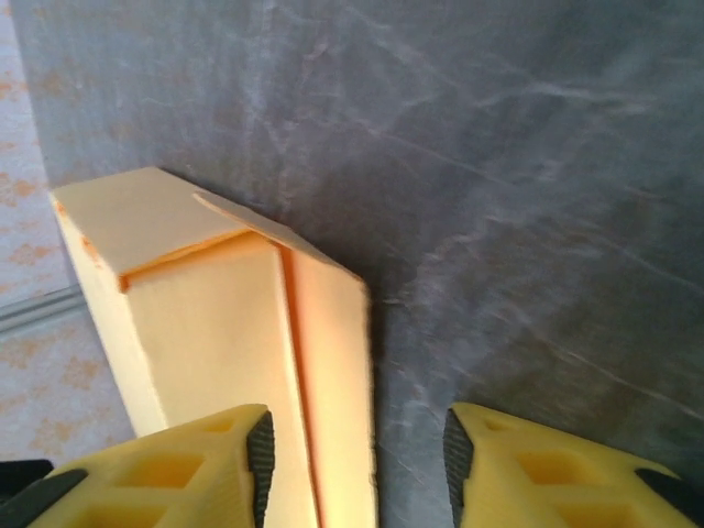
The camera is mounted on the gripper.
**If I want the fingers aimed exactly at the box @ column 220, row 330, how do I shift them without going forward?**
The offset is 3.7 cm to the left and 0.6 cm up.

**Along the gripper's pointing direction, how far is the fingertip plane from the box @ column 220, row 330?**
2.6 cm along the approach axis.

